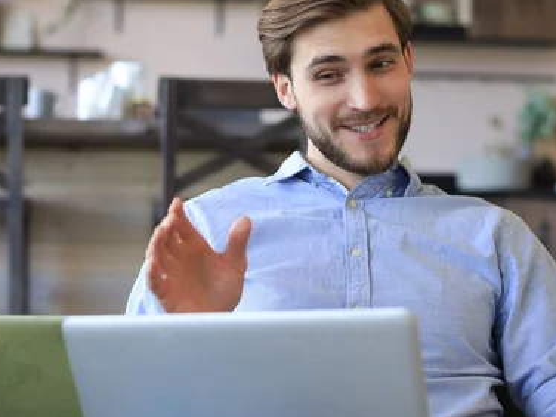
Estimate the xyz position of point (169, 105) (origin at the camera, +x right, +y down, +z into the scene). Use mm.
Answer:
(-304, -288, 2856)

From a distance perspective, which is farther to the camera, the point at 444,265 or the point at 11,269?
the point at 11,269

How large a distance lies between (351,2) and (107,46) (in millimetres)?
3848

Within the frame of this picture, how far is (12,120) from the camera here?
296 centimetres

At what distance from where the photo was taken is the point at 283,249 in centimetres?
130

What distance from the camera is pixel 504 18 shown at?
4.86m

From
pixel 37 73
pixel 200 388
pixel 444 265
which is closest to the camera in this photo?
pixel 200 388

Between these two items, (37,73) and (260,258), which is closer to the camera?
(260,258)

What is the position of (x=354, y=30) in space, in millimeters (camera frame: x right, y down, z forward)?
(99, -231, 1311)

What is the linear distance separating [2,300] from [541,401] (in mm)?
2505

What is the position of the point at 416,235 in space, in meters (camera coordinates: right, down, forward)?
(0.18, 0.04, 1.31)

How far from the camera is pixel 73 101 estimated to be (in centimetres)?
504

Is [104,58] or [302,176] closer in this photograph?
[302,176]

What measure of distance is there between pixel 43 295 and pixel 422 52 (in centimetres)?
257

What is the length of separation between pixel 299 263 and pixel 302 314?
20.0 inches

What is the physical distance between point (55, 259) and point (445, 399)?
235 centimetres

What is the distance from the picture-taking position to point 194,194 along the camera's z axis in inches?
129

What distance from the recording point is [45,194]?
10.8 ft

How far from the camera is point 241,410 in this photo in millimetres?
823

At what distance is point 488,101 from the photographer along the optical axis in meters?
5.22

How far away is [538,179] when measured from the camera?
505cm

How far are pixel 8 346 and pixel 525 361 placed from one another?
0.65 metres

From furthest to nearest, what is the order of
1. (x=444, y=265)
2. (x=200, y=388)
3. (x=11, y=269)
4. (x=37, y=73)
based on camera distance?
1. (x=37, y=73)
2. (x=11, y=269)
3. (x=444, y=265)
4. (x=200, y=388)
